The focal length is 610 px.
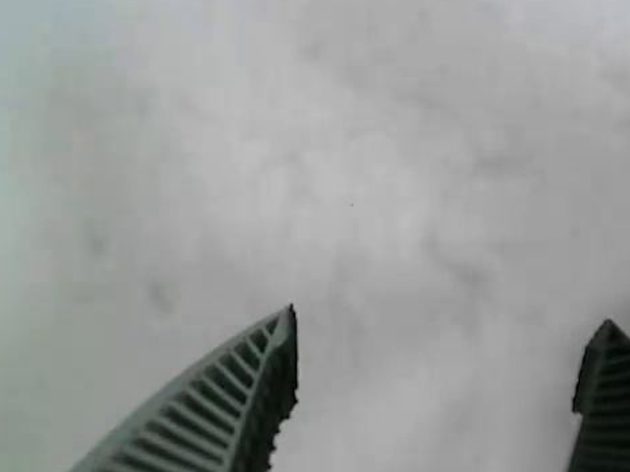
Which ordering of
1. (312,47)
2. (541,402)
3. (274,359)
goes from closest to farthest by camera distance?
(274,359), (541,402), (312,47)

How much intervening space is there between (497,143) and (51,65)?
14.4cm

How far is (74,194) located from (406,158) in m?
0.103

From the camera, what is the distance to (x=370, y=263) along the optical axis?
166mm

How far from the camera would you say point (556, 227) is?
0.508ft

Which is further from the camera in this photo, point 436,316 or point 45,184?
point 45,184

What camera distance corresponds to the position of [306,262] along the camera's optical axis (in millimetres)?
170

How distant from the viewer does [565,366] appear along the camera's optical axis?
150mm

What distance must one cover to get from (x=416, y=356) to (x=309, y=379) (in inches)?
1.16

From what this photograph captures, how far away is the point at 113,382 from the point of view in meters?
0.180

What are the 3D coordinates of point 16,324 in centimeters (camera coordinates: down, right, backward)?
(2.7, -9.1, -19.0)

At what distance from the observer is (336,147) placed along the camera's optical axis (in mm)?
173

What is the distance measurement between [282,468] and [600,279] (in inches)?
3.75

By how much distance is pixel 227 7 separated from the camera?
188mm

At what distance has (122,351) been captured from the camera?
0.180 meters

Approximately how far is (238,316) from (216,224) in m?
0.027

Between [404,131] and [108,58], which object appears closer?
[404,131]

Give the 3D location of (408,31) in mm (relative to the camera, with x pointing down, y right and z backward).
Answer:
(-58, 27, -172)

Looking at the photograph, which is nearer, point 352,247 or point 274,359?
point 274,359

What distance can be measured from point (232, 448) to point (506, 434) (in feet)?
0.286

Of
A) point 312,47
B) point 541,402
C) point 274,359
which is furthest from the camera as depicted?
point 312,47

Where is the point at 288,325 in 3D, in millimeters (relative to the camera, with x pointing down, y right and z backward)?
(17, -5, -117)

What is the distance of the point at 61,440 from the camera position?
0.181m
